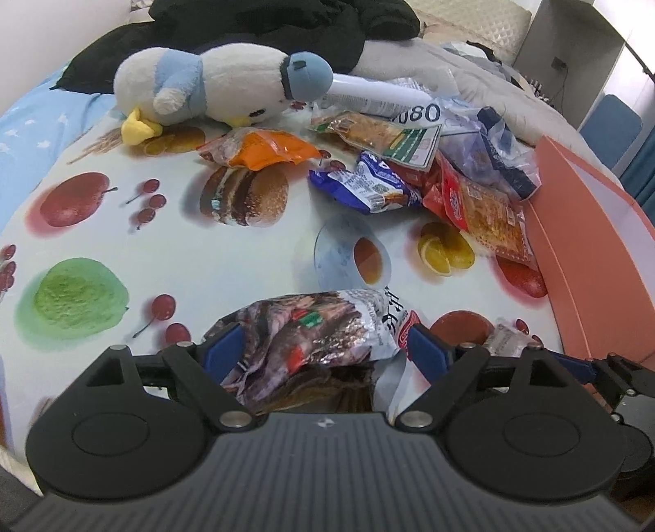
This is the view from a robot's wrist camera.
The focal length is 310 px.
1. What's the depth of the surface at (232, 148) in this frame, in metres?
0.282 metres.
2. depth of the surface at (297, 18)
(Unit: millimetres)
435 millimetres.
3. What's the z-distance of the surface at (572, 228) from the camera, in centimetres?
26.5 centimetres.
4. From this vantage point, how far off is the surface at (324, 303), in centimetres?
14.4 centimetres.
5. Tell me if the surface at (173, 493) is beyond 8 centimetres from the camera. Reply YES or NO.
NO.
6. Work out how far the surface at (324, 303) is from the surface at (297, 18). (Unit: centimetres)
54.6 centimetres.
